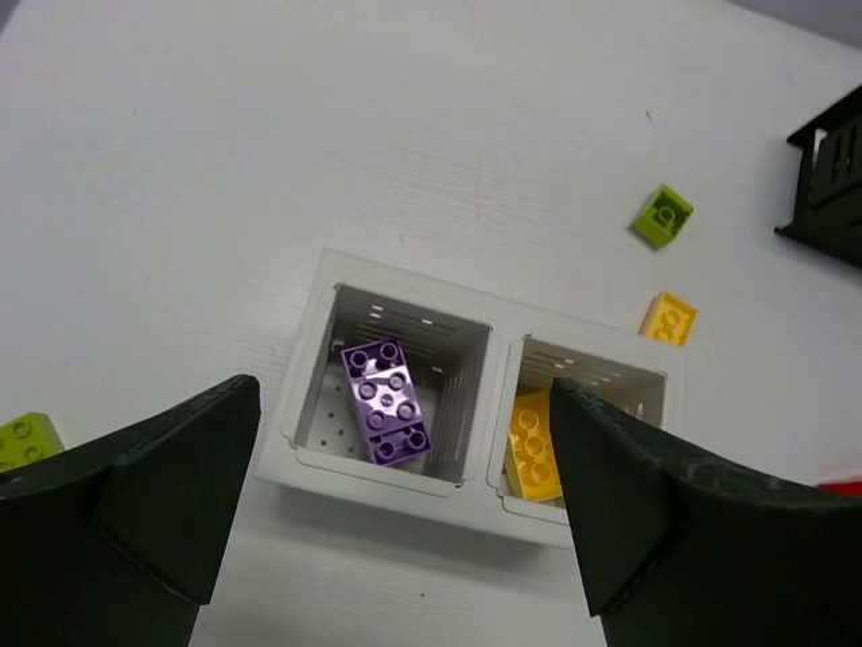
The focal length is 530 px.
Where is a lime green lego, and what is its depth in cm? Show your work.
Location: (660, 223)
Edge pixels: (646, 240), (678, 195)
Size in the image = √((678 − 646)² + (240 − 195)²) = 55 px
Real size ≈ 4.4 cm
Depth = focal length × real size / size in the image = 530 × 4.4 / 55 = 42.4 cm
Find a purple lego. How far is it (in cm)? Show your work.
Location: (379, 376)
Edge pixels: (367, 344), (403, 460)
Size in the image = √((403 − 367)² + (460 − 344)²) = 121 px
Real size ≈ 6.4 cm
Depth = focal length × real size / size in the image = 530 × 6.4 / 121 = 28.0 cm
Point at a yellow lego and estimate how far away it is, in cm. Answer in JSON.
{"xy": [671, 317], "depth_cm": 41.1}
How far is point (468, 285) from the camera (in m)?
0.395
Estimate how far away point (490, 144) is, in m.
0.431
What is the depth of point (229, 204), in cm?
37.9
